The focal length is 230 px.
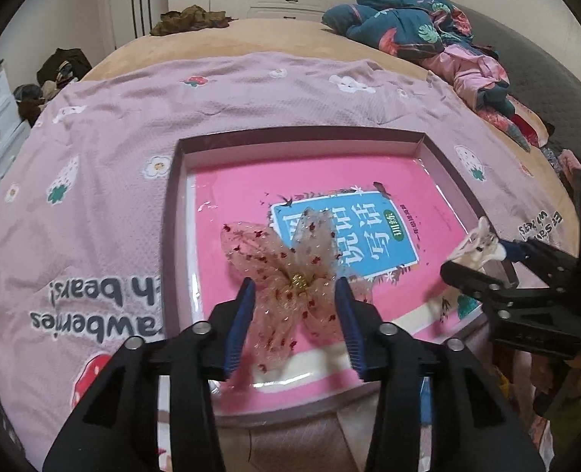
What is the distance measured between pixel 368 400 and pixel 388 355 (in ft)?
0.296

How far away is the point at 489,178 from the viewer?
0.908 feet

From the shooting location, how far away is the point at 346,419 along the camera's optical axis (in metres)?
0.119

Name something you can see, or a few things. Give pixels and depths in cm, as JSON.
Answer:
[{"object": "sheer bow", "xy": [290, 274], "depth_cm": 14.7}, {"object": "box", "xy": [172, 213], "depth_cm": 16.1}]

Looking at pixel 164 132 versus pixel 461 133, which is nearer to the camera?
pixel 164 132

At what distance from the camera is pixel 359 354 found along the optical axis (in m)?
0.071

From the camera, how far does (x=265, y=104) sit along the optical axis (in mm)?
278

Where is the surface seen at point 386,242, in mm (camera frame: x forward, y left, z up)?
(199, -87, -6)

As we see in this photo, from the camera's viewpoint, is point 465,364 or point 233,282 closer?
point 465,364

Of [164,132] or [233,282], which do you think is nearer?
[233,282]

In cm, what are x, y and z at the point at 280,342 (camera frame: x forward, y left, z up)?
(13.5, 0.6, -6.6)

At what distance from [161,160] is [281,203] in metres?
0.142

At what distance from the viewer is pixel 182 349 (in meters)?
0.067

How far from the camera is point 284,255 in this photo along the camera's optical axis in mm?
152

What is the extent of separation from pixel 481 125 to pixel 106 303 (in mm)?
757

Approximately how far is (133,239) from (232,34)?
90.2 centimetres

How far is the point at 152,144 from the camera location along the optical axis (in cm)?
22.4

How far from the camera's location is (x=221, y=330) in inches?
3.21
